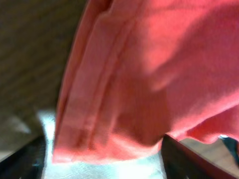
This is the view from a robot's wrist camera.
### I need to point straight at the red hem at column 78, row 110. How much left/right, how much up/down? In inches, please. Answer in a sentence.
Lining up the fingers on the red hem at column 78, row 110 means moving them 0.5 inches to the left and 0.9 inches up.

